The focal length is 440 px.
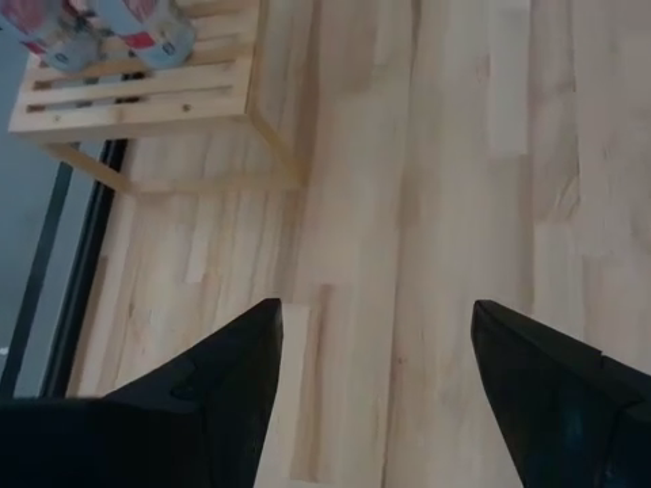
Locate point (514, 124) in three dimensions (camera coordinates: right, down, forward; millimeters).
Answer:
(212, -134, 481)

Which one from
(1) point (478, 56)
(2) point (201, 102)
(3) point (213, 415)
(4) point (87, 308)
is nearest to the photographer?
(3) point (213, 415)

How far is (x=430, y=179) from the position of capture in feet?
1.60

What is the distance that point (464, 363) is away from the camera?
42.6 cm

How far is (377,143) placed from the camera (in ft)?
1.70

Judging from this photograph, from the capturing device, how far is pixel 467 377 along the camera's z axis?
16.62 inches

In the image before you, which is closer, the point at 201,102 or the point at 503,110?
the point at 201,102

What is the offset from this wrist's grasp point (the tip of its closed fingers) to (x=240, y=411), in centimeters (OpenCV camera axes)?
(-3.0, 0.8, -3.4)

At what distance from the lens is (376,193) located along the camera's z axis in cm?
50.0

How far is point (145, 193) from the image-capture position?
58.3cm

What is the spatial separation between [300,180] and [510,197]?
0.24 metres

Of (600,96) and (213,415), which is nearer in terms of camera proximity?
(213,415)

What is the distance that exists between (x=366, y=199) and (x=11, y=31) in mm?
360

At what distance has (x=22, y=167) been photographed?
1869mm

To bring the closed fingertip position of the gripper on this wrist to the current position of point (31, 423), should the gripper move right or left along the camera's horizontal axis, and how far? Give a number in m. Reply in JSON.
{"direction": "left", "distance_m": 0.040}

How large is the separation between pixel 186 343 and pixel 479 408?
0.33 metres

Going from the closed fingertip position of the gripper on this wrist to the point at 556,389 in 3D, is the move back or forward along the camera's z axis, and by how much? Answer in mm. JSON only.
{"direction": "back", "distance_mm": 38}

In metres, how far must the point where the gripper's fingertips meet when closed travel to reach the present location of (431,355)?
0.35

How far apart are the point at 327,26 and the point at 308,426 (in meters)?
0.50

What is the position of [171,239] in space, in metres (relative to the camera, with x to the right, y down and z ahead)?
(-0.190, -0.006, 0.554)

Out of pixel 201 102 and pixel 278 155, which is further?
pixel 278 155

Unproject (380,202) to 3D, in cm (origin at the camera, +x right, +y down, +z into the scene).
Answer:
(6.2, -4.7, 49.6)

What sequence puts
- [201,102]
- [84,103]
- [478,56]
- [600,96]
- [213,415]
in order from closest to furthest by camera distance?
[213,415]
[201,102]
[84,103]
[600,96]
[478,56]

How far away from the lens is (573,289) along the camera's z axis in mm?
419

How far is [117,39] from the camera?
1.412 ft

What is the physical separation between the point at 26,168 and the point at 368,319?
1.94m

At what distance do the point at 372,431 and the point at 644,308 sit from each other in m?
0.29
